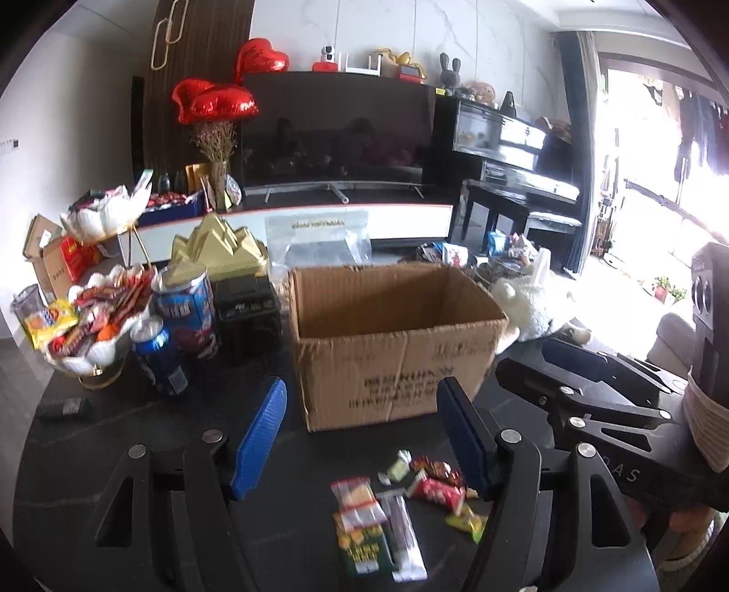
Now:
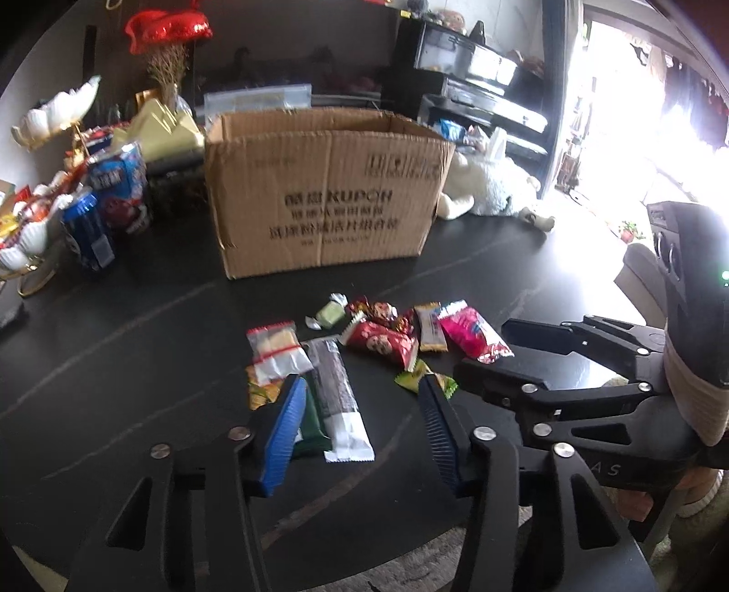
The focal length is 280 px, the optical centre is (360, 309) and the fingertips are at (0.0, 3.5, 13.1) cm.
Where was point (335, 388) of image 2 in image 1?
[402, 533]
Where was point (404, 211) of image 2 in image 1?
[462, 378]
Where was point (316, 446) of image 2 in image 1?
[388, 571]
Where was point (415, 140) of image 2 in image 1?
[476, 326]
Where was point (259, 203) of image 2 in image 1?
[342, 385]
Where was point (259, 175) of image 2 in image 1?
[344, 366]
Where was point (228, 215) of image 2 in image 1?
[314, 393]
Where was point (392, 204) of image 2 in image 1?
[453, 375]
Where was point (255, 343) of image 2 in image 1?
[340, 496]
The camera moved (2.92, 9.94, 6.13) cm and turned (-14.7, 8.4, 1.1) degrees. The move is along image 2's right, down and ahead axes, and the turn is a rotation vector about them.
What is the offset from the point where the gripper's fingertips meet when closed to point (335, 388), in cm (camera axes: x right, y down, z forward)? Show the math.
In image 1: (402, 533)
Lens distortion: too large to triangulate
Depth by eye: about 19.9 cm
Right of the camera: about -1.9 cm
Down from the camera: about 5.8 cm
From the fingertips = (right, down, depth) - fingertips = (-1.9, 5.8, 19.9) - (0.0, 3.5, 13.1) = (-1.9, 2.3, 6.8) cm
Would closing now pinch that exact spot? no
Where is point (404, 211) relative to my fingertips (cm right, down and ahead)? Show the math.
In image 1: (462, 378)
Lens distortion: too large to triangulate
Depth by eye: about 28.0 cm
Right of the camera: about 4.6 cm
Down from the camera: about -10.4 cm
From the fingertips = (right, down, depth) - fingertips = (4.6, -10.4, 28.0) - (0.0, 3.5, 13.1) = (4.6, -13.9, 14.9) cm
Would closing now pinch that exact spot? no
